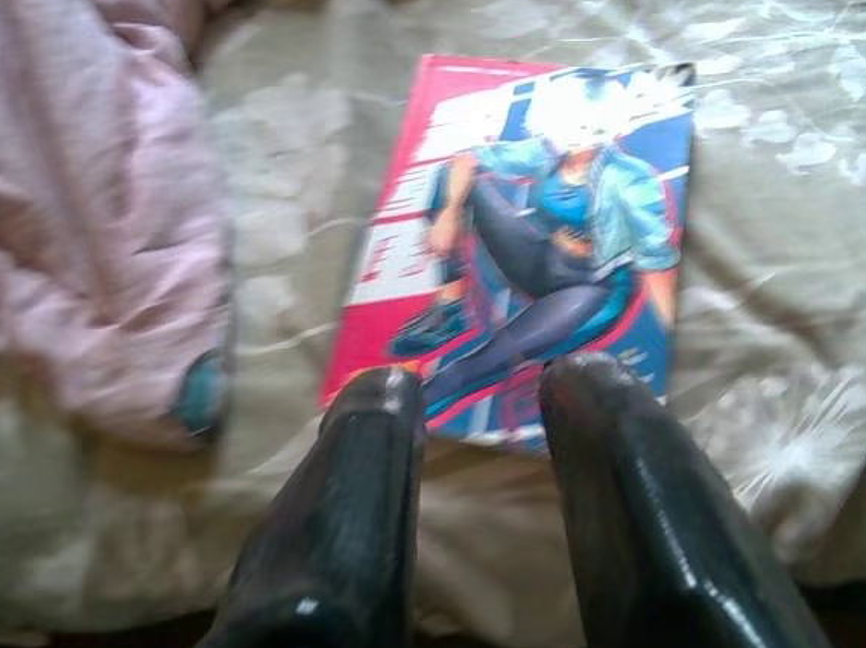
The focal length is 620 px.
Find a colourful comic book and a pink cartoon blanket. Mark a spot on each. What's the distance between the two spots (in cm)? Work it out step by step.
Colourful comic book: pixel (523, 235), depth ≈ 28.7 cm
Pink cartoon blanket: pixel (108, 270), depth ≈ 27.2 cm
Gap in the image plane ≈ 18.7 cm
Depth gap = 28.7 - 27.2 = 1.5 cm
Distance = √(gap in the image plane² + depth gap²) = √(18.7² + 1.5²) = 18.8 cm
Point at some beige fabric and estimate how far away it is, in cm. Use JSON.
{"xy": [816, 380], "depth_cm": 26.4}
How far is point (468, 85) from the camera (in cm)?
32.4
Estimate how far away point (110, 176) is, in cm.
27.7
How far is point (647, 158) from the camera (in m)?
0.29
